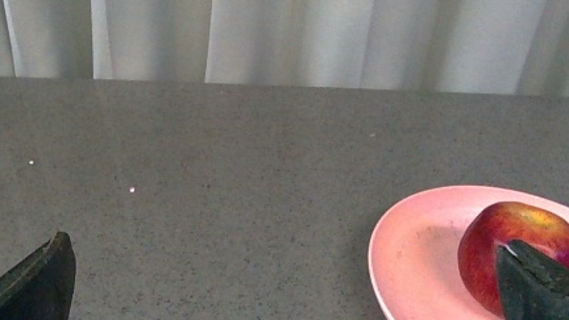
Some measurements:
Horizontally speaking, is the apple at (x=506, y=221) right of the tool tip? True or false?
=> True
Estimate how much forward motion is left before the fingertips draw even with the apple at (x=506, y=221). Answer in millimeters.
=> 208 mm
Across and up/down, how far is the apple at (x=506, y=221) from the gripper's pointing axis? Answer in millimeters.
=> 181 mm right, 157 mm down
